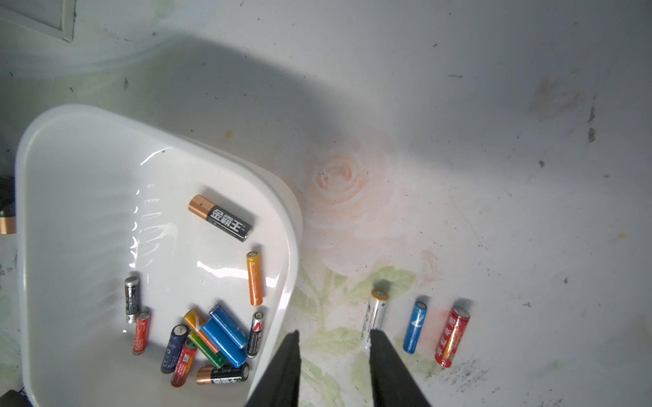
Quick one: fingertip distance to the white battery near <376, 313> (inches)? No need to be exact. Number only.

4

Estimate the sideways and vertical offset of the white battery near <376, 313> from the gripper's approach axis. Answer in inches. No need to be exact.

2 to the right; 3 down

